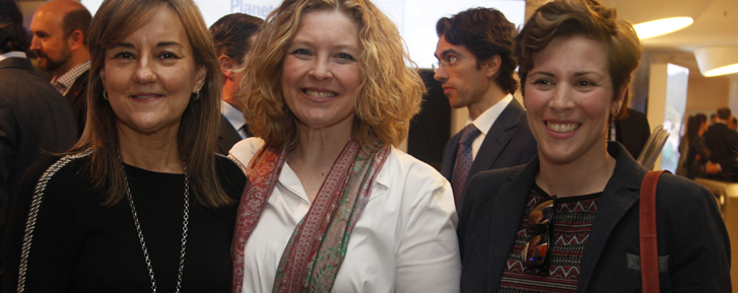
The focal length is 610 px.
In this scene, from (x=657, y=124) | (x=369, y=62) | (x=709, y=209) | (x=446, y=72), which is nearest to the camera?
(x=709, y=209)

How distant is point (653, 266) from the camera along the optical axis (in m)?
1.41

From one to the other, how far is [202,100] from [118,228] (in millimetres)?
452

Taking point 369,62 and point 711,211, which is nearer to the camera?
point 711,211

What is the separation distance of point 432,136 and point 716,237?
276 inches

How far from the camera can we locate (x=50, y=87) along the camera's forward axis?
2584 millimetres

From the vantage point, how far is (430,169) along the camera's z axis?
1.71 metres

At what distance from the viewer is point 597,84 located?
1.57 meters

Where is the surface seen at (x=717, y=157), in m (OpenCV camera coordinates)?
(5.57, 0.18, 9.92)

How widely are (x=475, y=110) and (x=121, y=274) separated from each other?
2.30m

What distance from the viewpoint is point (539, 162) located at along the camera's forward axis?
1.75m

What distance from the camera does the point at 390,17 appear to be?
6.06 ft

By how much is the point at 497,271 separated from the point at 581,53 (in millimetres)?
594

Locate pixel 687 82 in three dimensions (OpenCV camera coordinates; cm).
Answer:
(741, -148, 1441)

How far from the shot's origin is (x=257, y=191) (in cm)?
167

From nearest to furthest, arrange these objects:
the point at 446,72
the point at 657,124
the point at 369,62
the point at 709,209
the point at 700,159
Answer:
the point at 709,209 < the point at 369,62 < the point at 446,72 < the point at 700,159 < the point at 657,124

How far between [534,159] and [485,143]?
1.09m

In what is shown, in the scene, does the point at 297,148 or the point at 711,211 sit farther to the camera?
the point at 297,148

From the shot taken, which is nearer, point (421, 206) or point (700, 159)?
point (421, 206)

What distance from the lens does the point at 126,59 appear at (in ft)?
4.98

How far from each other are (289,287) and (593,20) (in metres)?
1.02

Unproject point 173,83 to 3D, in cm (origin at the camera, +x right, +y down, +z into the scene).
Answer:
(-50, -16, 154)

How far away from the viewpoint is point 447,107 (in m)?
8.39
